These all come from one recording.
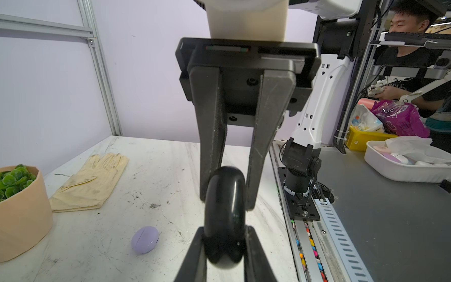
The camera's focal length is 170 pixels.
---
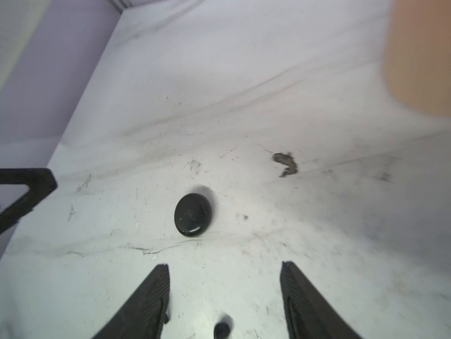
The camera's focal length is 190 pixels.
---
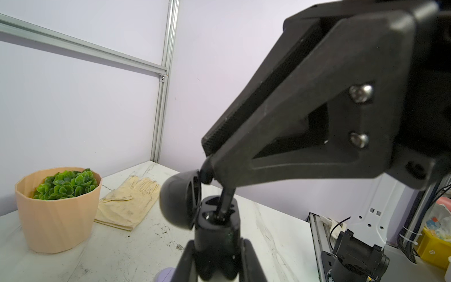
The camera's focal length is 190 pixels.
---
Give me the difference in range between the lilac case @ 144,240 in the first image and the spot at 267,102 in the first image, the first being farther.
24.0 centimeters
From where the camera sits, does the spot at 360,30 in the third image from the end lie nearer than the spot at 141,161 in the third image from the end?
yes
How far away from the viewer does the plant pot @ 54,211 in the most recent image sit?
33.2 centimeters
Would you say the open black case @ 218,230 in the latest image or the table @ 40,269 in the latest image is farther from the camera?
the table
